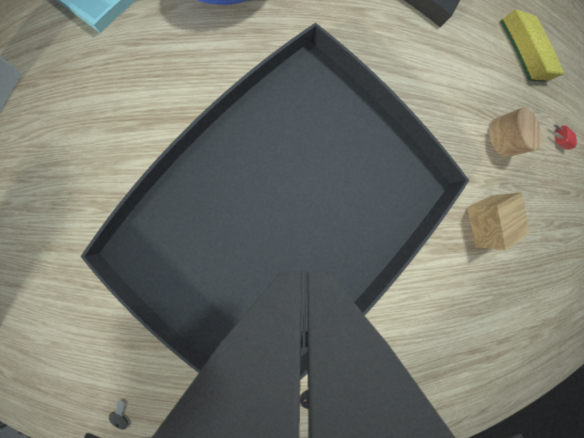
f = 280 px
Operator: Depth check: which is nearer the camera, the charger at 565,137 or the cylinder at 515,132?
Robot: The cylinder is the nearer one.
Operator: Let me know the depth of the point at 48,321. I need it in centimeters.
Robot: That's 17.9 cm.
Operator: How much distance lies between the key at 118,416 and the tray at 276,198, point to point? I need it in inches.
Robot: They're about 10.2 in apart.
